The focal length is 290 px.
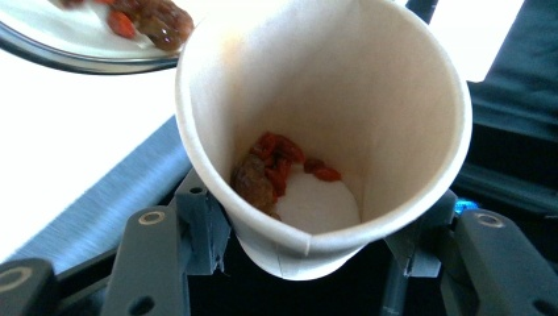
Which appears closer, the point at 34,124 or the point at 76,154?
the point at 34,124

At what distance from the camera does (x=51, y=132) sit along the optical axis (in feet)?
0.647

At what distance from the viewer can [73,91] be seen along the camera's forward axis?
20.1cm

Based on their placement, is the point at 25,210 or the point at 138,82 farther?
the point at 138,82

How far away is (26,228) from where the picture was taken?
0.673ft

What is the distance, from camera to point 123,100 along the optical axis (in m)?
0.241

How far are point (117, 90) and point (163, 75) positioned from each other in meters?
0.052

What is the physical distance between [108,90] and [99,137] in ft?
0.130

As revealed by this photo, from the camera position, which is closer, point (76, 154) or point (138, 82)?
point (76, 154)

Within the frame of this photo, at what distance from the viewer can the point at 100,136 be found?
234 millimetres

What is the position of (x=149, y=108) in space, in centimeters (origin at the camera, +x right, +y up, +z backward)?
(-12.3, 4.7, -27.1)

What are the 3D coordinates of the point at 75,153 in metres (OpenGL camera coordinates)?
(-0.156, 0.003, -0.219)

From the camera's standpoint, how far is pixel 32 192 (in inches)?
7.87

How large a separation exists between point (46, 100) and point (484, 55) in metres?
1.912

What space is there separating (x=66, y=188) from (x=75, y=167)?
0.018m

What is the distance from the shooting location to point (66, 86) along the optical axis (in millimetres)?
195

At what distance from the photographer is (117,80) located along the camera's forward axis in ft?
0.754
